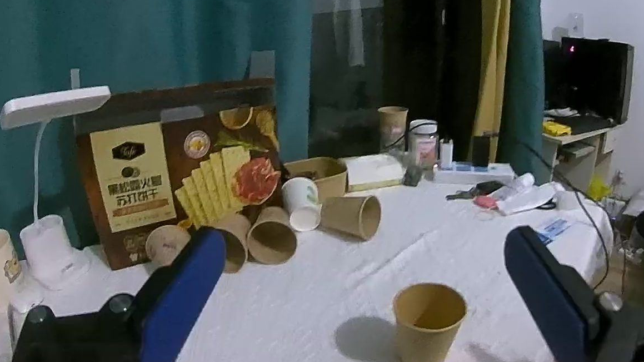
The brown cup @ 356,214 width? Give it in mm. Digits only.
61
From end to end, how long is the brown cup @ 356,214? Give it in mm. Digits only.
101
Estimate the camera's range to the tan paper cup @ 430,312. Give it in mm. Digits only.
322
